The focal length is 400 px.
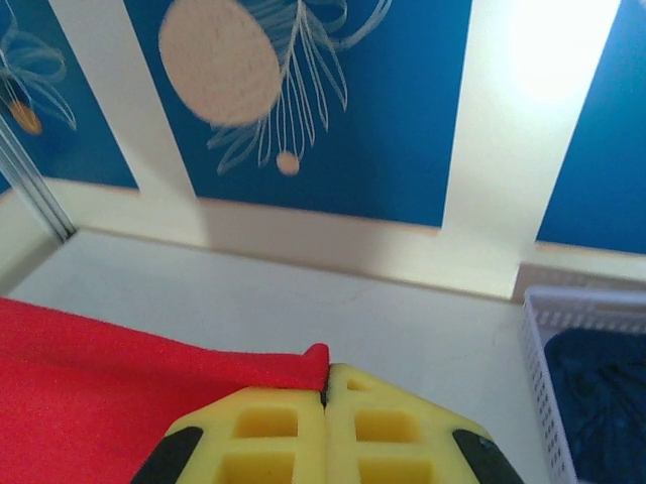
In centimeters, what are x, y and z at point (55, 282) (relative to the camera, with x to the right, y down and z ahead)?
(-51.1, 7.8, 75.5)

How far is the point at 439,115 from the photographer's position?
464 mm

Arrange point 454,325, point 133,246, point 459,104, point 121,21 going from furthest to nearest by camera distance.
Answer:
point 133,246
point 454,325
point 121,21
point 459,104

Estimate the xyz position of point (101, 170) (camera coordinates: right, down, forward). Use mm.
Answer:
(-406, -132, 728)

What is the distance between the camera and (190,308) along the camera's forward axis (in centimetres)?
67.6

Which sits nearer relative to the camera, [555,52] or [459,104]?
[555,52]

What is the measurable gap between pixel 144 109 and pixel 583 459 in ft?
2.369

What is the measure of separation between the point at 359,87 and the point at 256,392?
1.489 ft

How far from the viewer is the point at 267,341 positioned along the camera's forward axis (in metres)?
0.611

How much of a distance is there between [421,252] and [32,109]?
700 mm

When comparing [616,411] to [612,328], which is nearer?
[616,411]

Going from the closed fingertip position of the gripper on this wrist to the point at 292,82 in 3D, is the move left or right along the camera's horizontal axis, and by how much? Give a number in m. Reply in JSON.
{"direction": "left", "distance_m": 0.037}

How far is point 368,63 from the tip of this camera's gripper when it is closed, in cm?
43.1

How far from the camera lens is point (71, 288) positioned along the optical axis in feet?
2.425

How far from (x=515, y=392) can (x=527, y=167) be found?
0.948 feet

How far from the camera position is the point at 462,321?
60.2 cm

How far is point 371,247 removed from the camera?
25.23 inches

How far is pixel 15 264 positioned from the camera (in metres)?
0.811

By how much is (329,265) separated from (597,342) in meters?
0.404

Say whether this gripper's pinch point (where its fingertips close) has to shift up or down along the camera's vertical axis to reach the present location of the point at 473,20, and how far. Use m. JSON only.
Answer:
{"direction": "up", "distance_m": 0.253}

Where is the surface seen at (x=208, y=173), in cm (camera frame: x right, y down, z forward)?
(-18.4, -11.1, 64.7)

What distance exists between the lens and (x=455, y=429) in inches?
2.49

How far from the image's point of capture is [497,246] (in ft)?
1.843

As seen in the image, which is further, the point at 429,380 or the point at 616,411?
the point at 429,380

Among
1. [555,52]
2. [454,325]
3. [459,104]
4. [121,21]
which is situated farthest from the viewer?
[454,325]

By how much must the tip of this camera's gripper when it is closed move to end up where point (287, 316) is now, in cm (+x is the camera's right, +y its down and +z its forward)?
(-5.6, 8.6, 54.8)

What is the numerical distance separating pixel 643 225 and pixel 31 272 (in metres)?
1.020
